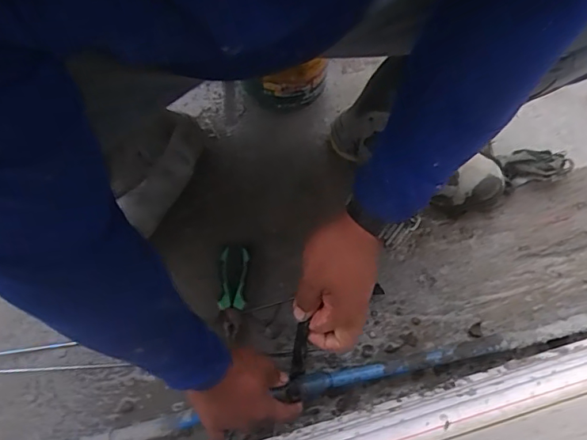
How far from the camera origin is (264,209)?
0.769 metres

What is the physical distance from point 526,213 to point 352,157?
301 mm

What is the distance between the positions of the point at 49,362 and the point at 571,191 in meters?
0.875

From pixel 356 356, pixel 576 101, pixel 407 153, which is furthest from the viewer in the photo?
pixel 576 101

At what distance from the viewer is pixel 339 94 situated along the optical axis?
0.867 meters

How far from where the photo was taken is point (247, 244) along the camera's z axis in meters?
0.750

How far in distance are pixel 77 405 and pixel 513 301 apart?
26.12 inches

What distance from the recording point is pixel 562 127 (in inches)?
33.73

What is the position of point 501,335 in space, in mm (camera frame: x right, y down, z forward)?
(291, 163, 672)

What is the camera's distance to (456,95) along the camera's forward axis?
362mm

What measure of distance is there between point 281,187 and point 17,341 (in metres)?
0.462

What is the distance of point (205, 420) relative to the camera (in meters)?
0.570

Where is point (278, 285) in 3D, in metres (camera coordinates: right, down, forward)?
(-0.023, 0.099, 0.724)

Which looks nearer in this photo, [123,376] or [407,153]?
[407,153]

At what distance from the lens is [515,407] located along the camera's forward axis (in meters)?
0.446

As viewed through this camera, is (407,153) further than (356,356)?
No

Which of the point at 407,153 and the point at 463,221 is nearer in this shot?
the point at 407,153

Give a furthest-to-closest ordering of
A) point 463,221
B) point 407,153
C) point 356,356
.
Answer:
point 463,221 > point 356,356 > point 407,153

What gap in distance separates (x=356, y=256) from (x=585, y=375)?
0.257 metres

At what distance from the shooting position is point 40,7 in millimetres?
208

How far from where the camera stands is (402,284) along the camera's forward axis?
751 mm

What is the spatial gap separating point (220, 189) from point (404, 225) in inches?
16.85

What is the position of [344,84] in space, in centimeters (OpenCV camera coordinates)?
(9.4, -24.8, 87.3)
